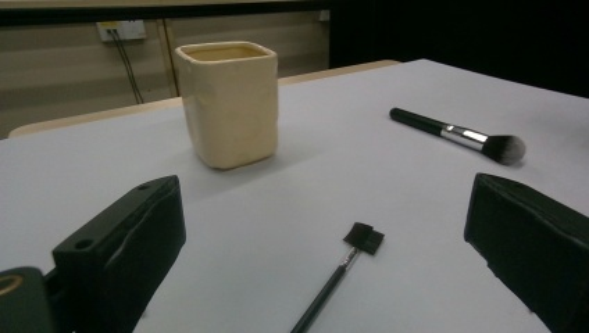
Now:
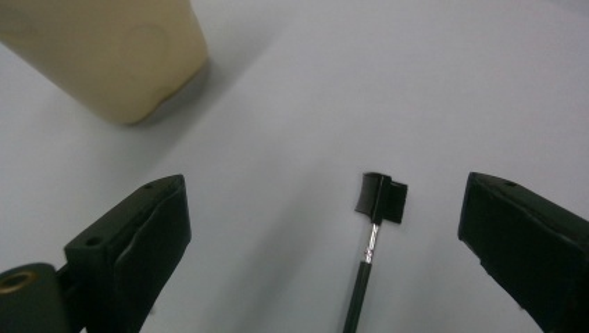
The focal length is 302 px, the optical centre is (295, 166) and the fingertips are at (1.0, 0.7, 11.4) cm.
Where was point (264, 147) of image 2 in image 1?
[293, 198]
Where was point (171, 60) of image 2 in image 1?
[257, 140]
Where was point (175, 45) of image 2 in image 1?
[262, 133]
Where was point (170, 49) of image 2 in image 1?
[259, 134]
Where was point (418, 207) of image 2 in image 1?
[390, 249]
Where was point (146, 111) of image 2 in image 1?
[228, 165]
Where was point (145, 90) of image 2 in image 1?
[235, 150]
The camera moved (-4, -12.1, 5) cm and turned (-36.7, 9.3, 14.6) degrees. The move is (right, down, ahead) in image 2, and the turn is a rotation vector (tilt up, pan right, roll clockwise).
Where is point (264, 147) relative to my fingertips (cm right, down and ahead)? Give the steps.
In image 1: (293, 198)
Lens distortion: small
Corrected for the turn = (293, 198) rotated by (36.7, -9.3, -14.6) degrees = (219, -5)
Parallax in y = -5 - 147 = -152 px
Pixels from centre = -5 - 166 = -171 px
Depth = (focal length * move down - pixels from centre * move ahead) / parallax = (302 * (-12.1) - (-171) * 5) / (-152) = (-3654.2 - (-855)) / (-152) = -2799.2 / (-152) = 18.4 cm
Right of the camera = (x - centre x) * depth / focal length = (264 - 295) * 18.4 / 302 = -1.9 cm
Down from the camera = (y - centre y) * depth / focal length = (147 - 166) * 18.4 / 302 = -1.2 cm
From the fingertips = (right, down, depth) - fingertips = (-1.9, -1.2, 18.4) - (1.0, 0.7, 11.4) = (-2.9, -1.9, 7.0) cm
Between the fingers? no
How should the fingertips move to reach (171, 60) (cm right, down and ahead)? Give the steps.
In image 1: (257, 140)
Lens distortion: small
Corrected for the turn = (257, 140) rotated by (36.7, -9.3, -14.6) degrees = (144, -82)
Parallax in y = -82 - 60 = -142 px
Pixels from centre = -82 - 166 = -248 px
Depth = (focal length * move down - pixels from centre * move ahead) / parallax = (302 * (-12.1) - (-248) * 5) / (-142) = (-3654.2 - (-1240)) / (-142) = -2414.2 / (-142) = 17.0 cm
Right of the camera = (x - centre x) * depth / focal length = (171 - 295) * 17.0 / 302 = -7.0 cm
Down from the camera = (y - centre y) * depth / focal length = (60 - 166) * 17.0 / 302 = -6.0 cm
From the fingertips = (right, down, depth) - fingertips = (-7.0, -6.0, 17.0) - (1.0, 0.7, 11.4) = (-8.0, -6.7, 5.6) cm
Between the fingers? no
